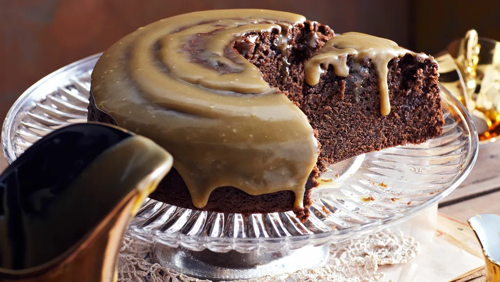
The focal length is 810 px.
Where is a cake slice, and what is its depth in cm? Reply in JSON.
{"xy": [369, 96], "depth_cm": 60.5}
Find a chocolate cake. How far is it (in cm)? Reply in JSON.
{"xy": [259, 103], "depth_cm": 49.6}
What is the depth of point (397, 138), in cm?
63.1
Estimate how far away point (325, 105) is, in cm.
60.0
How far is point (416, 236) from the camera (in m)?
0.57
